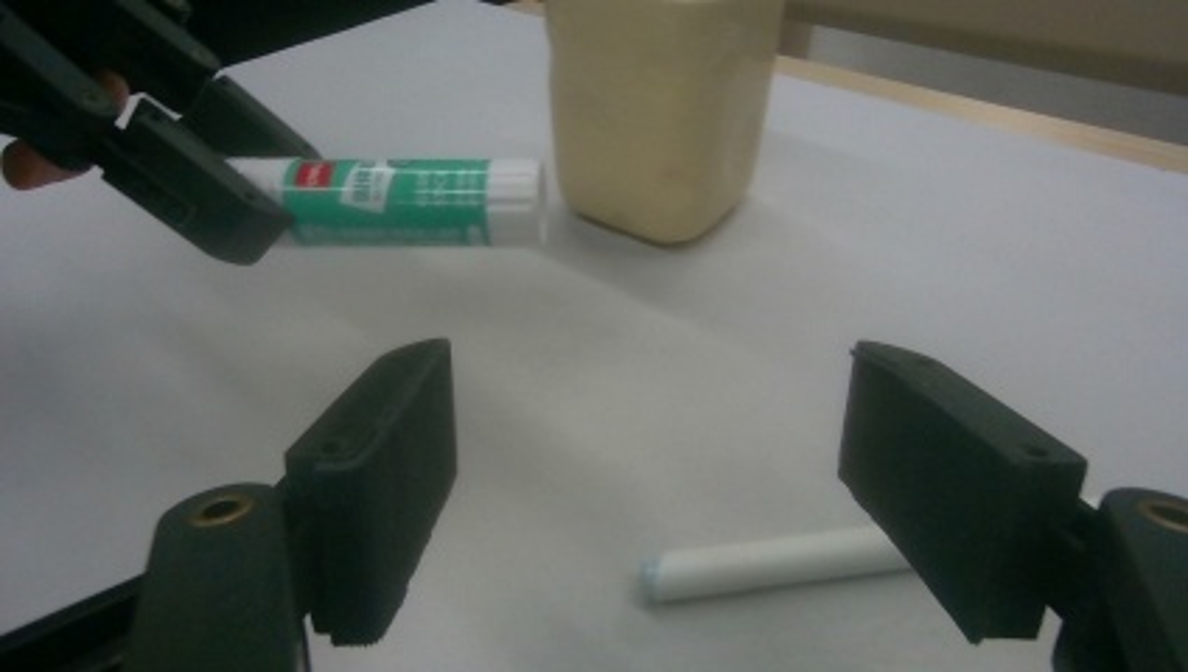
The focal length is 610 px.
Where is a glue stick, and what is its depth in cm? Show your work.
Location: (421, 203)
Opposite edges: (278, 203), (542, 203)
Size in the image = 542 - 278 = 264 px
Physical size ~ 7.1 cm
Distance from the camera = focal length * physical size / size in the image = 610 * 7.1 / 264 = 16.4 cm
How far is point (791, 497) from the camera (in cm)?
19.4
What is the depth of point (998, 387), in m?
0.225
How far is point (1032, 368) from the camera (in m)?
0.232
